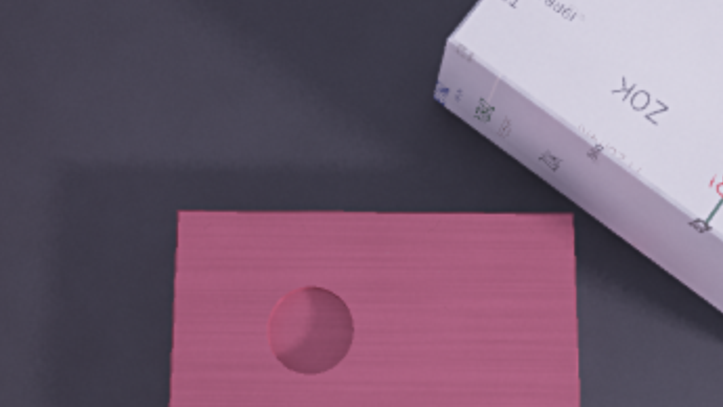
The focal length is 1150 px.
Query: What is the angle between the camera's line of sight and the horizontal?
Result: 80°
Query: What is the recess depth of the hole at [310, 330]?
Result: 6 mm
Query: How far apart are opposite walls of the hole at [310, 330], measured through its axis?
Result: 19 mm
